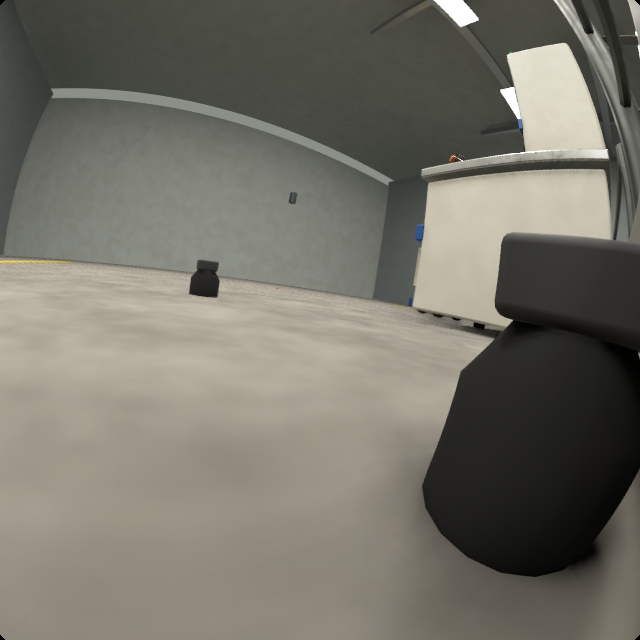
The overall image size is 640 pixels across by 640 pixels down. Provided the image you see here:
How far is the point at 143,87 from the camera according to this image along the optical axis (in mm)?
4439

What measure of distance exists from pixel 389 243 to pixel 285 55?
24.708 ft

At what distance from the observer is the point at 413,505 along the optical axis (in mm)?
82

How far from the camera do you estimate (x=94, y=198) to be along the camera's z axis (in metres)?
4.894

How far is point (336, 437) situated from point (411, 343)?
39.9 cm

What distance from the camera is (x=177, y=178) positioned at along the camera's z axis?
238.08 inches

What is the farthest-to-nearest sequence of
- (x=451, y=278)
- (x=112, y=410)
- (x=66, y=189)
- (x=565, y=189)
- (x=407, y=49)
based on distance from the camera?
(x=66, y=189), (x=407, y=49), (x=451, y=278), (x=565, y=189), (x=112, y=410)

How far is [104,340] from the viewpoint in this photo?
0.632 ft

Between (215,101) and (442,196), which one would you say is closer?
(442,196)

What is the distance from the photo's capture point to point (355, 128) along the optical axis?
680.5 centimetres

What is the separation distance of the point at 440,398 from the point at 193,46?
24.570 ft

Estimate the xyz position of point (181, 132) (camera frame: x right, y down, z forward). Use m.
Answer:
(-3.951, -5.349, 5.711)

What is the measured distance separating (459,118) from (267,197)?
236.78 inches

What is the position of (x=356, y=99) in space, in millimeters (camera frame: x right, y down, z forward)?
(946, -5712, 5341)

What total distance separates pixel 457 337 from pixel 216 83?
8166mm

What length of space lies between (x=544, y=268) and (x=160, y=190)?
26.548ft

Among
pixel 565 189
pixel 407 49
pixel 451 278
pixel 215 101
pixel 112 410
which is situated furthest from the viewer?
pixel 215 101

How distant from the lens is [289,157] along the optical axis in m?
7.630

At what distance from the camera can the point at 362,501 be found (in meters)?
0.084

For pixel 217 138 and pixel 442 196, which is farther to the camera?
pixel 217 138

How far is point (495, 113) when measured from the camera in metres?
4.225

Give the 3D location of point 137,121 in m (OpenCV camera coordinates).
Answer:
(-5.129, -5.579, 4.906)
